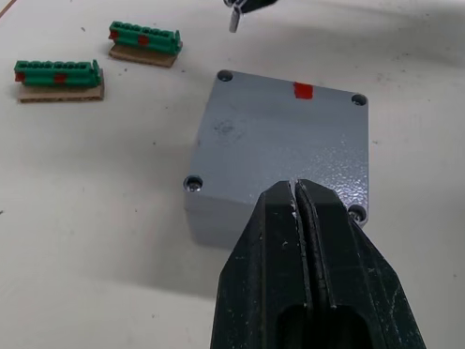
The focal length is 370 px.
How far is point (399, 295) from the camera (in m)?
0.062
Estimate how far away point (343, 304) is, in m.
0.058
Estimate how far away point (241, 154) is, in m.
0.156
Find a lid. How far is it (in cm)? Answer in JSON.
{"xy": [281, 140], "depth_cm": 16.2}
